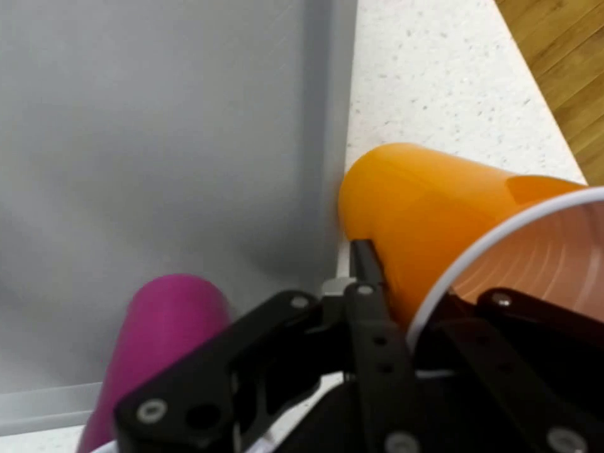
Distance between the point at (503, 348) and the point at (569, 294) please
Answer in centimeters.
Looks like 9.4 cm.
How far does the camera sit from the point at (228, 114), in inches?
The camera is 8.9 in from the point at (228, 114).
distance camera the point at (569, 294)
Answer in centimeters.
Somewhere near 17.3 cm.
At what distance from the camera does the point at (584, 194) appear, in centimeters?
It's roughly 11.4 cm from the lens.
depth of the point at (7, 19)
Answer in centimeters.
About 18.8 cm from the camera.
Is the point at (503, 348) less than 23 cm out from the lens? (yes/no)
yes
